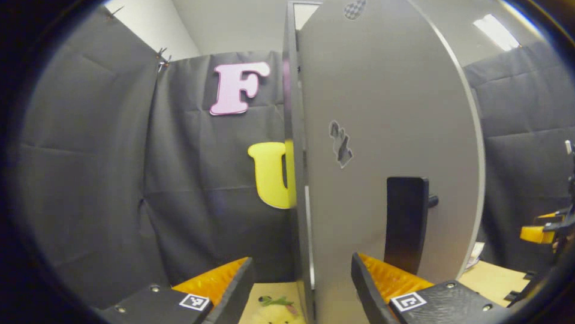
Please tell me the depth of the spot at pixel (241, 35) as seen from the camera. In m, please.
1.878 m
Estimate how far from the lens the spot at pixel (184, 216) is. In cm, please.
71.7 cm
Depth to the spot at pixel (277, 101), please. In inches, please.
34.7 in
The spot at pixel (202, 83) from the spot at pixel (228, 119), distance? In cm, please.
29.6 cm
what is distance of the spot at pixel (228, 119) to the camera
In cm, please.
84.0 cm
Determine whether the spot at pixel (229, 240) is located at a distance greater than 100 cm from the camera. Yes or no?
No
